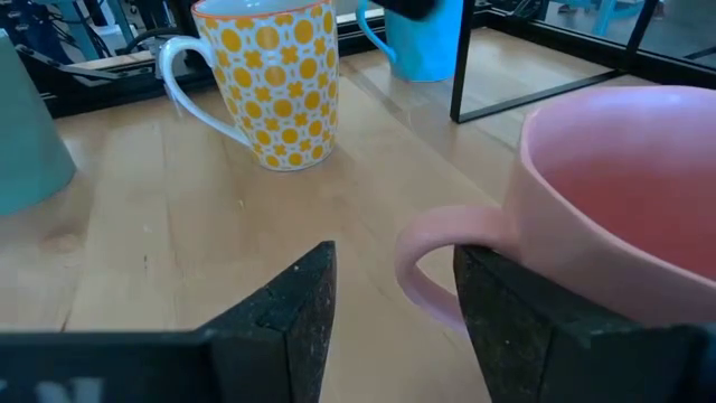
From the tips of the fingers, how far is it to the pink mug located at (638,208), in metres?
0.092 metres
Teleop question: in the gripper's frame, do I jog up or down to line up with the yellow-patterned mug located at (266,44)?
up
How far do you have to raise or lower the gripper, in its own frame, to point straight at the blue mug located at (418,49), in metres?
up 0.071 metres
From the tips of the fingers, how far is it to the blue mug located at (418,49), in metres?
0.296 metres
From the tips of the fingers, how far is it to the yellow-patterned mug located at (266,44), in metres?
0.151 metres
